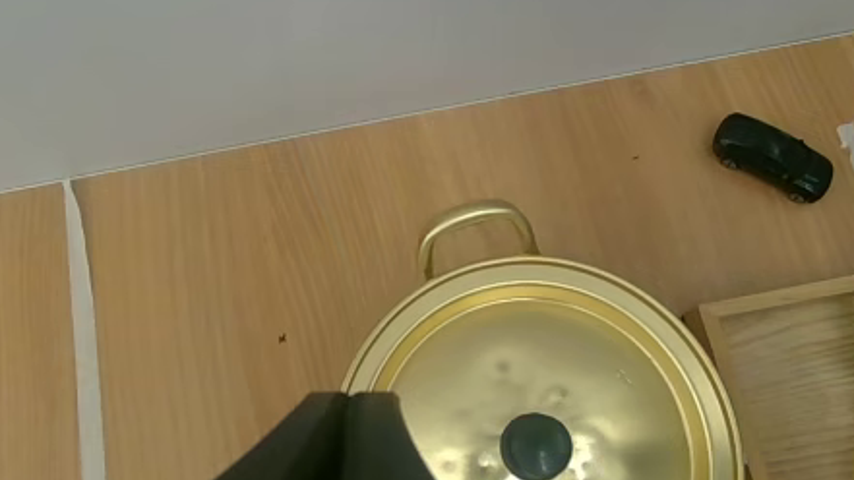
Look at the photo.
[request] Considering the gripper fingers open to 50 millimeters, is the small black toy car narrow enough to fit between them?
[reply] Yes.
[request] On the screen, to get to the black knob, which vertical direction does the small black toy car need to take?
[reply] down
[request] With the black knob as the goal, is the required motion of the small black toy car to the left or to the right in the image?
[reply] left
